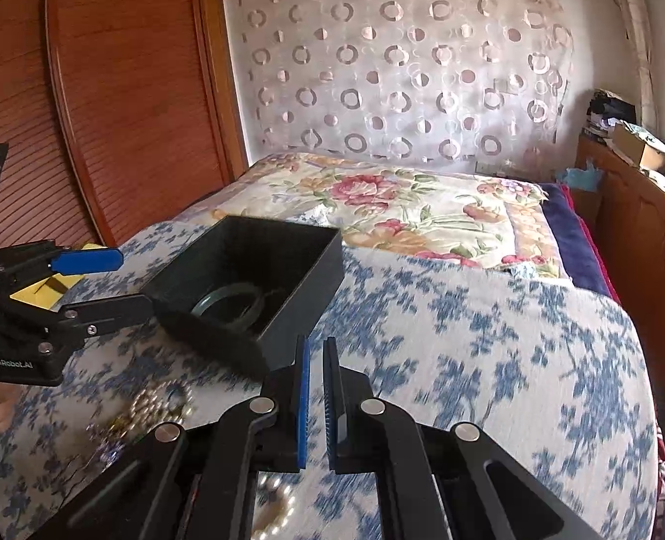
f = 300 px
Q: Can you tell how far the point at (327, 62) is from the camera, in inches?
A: I'd say 66.0 inches.
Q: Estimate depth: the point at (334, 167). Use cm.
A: I'd estimate 134.9 centimeters.
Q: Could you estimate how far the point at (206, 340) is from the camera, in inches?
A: The camera is 7.9 inches from the point at (206, 340).
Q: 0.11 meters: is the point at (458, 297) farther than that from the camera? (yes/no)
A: yes
